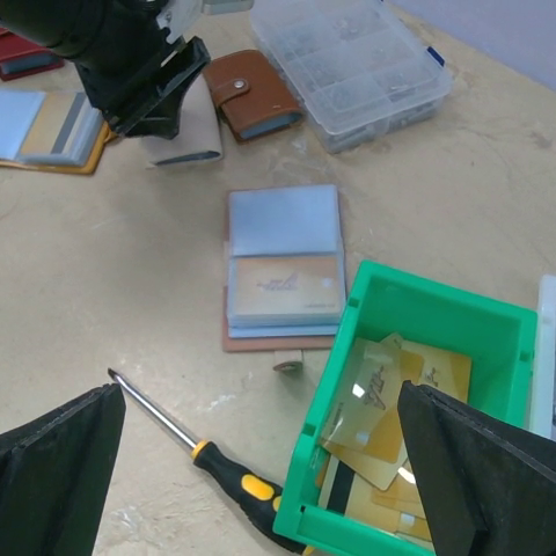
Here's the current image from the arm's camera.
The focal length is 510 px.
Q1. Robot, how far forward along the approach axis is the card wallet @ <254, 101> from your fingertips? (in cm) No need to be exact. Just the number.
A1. 39

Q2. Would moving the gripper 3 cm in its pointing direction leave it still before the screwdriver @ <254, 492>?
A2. yes

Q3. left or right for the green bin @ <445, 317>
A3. right

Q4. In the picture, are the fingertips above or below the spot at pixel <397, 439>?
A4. above

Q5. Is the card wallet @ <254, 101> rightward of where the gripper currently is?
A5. no

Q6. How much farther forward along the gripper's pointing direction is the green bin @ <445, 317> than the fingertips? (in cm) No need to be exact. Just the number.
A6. 14

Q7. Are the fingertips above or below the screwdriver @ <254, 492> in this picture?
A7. above

